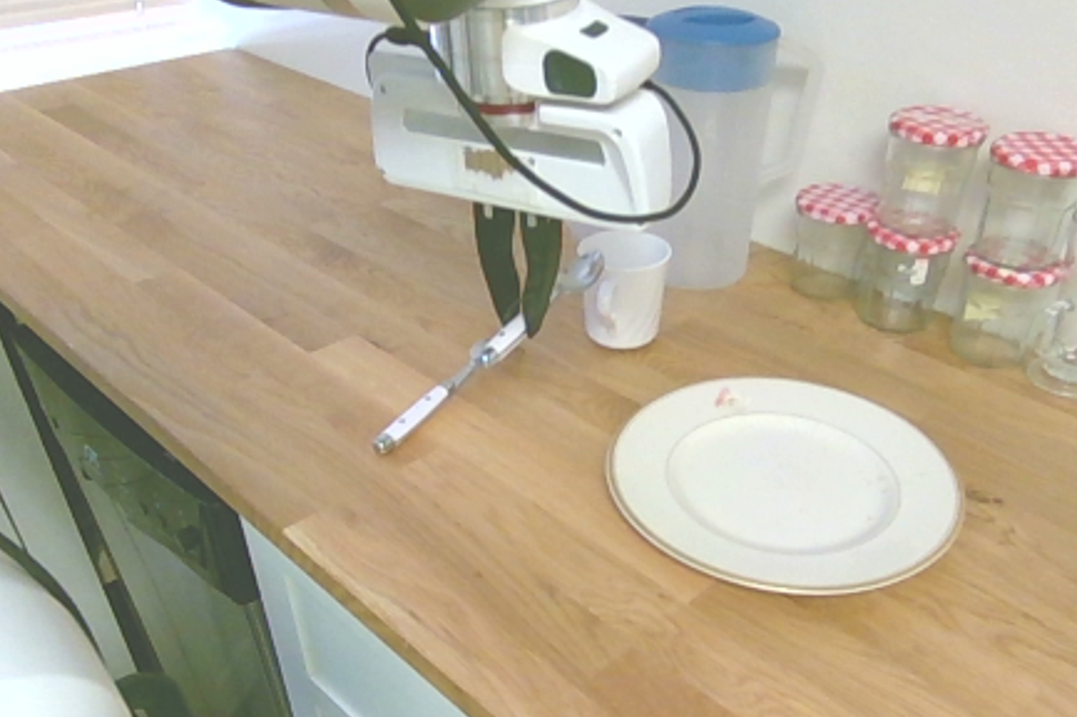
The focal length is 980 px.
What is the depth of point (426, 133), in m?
0.609
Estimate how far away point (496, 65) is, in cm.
53.3
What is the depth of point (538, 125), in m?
0.572
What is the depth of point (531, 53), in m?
0.525
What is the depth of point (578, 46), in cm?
52.1
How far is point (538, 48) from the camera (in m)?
0.522
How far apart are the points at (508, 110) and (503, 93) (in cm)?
1.8
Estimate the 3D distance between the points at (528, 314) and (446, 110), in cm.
13.9
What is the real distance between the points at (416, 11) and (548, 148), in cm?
14.2
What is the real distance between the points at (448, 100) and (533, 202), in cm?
7.7
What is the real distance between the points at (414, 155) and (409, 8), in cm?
17.9
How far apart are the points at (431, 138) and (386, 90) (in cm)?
3.8
